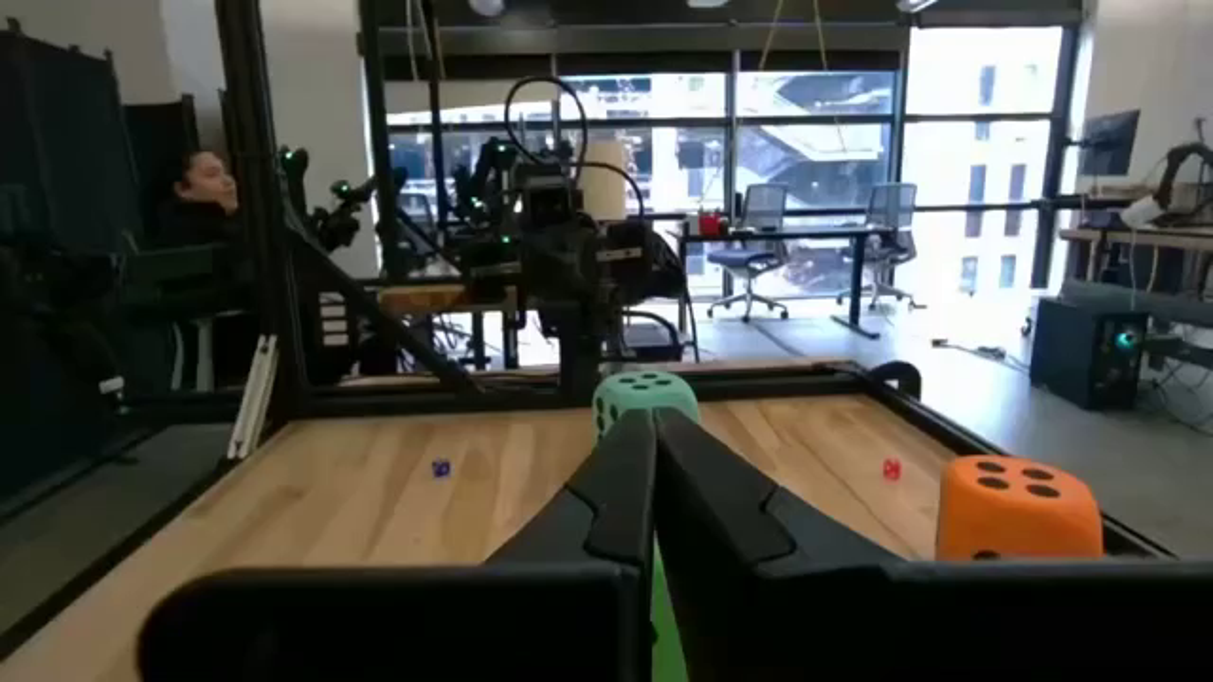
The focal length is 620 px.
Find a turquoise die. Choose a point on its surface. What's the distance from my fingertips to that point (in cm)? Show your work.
Where the fingertips would meet: at (663, 443), depth ≈ 10.9 cm
Turquoise die: at (633, 389), depth ≈ 58.5 cm
Ahead = object depth − fingertip depth = 58.5 − 10.9 = 47.6 cm
Right of the fingertips ≈ 1.8 cm
Down from the fingertips ≈ 3.0 cm
Distance = √(ahead² + right² + down²) = √(47.6² + 1.8² + 3.0²) = 47.7 cm
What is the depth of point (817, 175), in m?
4.700
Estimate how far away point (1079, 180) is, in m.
3.918
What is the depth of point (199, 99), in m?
3.393
